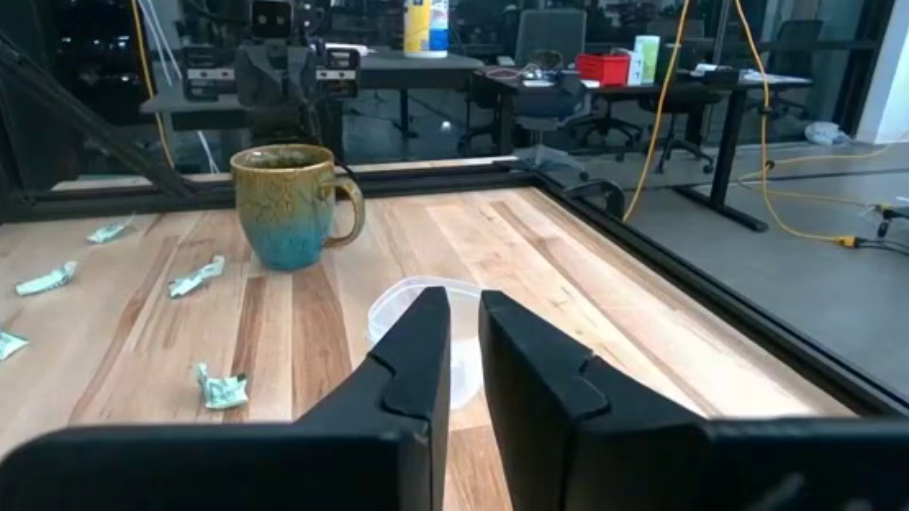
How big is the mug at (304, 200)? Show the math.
Physical span ~ 12.1 cm
Edge pixels: (239, 217), (358, 187)
Span in the image = sqrt((358 - 239)**2 + (217 - 187)**2) = 123 px
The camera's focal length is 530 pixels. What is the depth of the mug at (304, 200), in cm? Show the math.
Distance = focal length * physical span / span in the image = 530 * 12.1 / 123 = 52.1 cm
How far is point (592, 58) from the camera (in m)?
2.612
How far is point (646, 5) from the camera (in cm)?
369.3
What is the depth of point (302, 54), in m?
0.539
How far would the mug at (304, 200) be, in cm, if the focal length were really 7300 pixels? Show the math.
Distance = focal length * physical span / span in the image = 7300 * 12.1 / 123 = 718.1 cm
